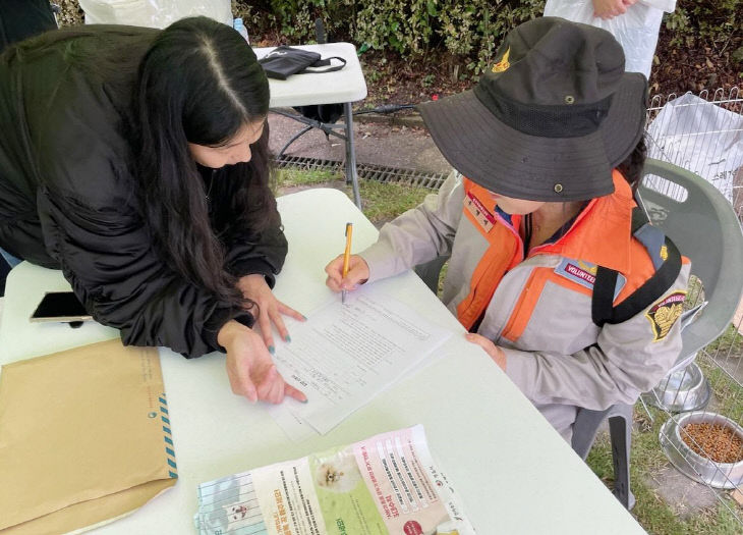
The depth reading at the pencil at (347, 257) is 4.5 feet.
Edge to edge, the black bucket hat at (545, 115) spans 1.0 feet.
